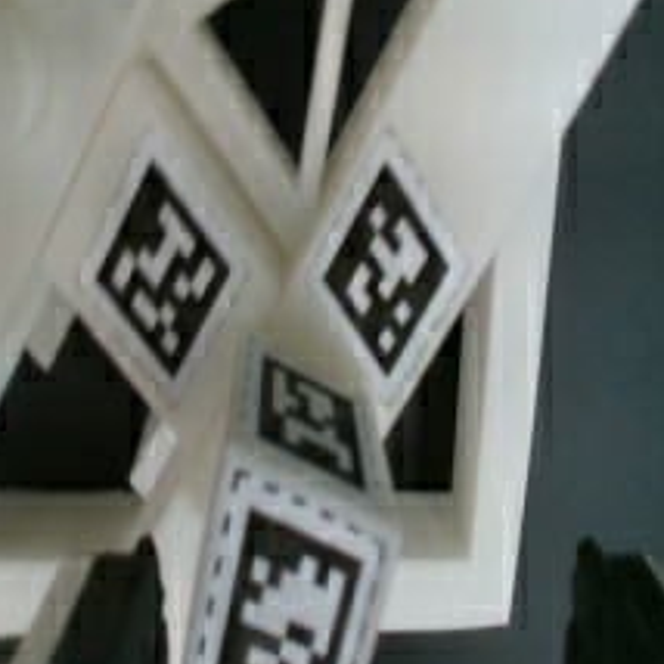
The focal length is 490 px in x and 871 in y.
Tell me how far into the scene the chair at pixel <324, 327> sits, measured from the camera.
10.5 cm.
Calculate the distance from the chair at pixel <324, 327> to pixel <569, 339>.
15.7 cm.
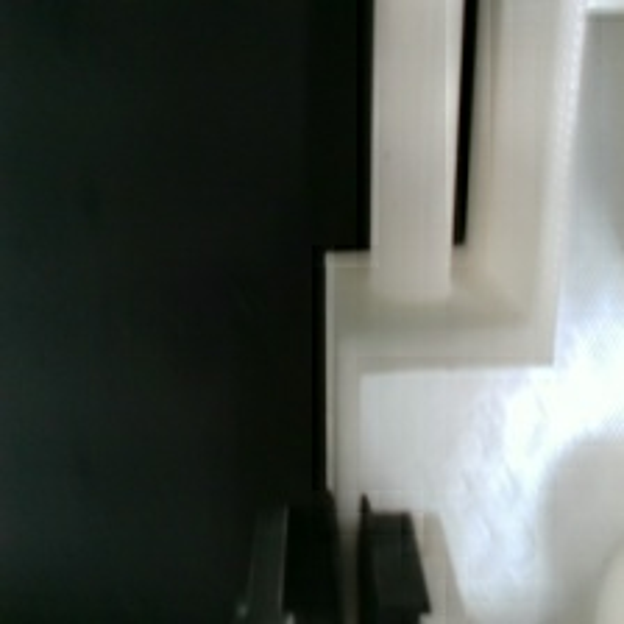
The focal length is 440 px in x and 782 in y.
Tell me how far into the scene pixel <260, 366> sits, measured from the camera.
11.0 cm.
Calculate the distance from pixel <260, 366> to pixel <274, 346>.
0.5 cm.
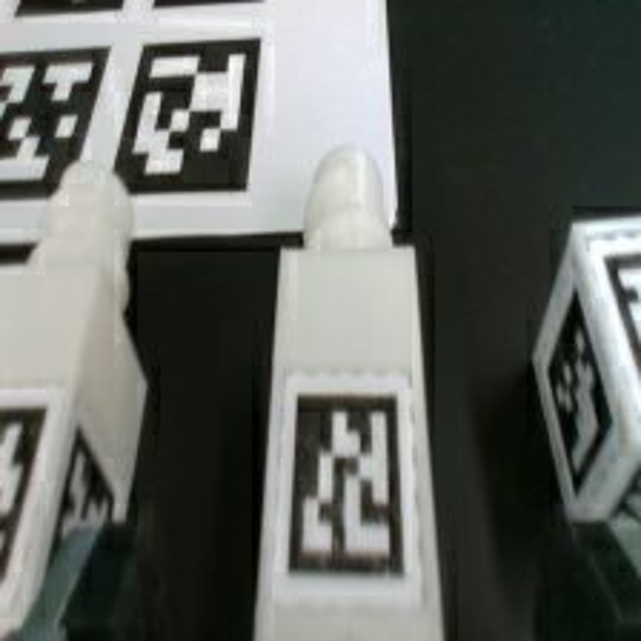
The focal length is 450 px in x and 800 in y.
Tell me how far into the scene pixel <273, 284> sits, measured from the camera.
13.8 cm.
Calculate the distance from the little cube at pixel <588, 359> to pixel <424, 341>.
4.1 cm.
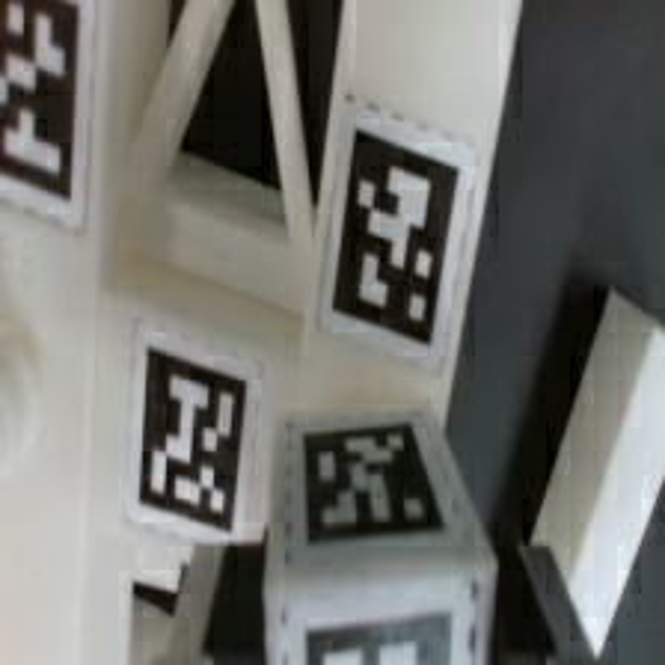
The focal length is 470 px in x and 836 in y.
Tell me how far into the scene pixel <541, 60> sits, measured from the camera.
18.0 cm.
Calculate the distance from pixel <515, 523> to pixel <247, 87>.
15.8 cm.
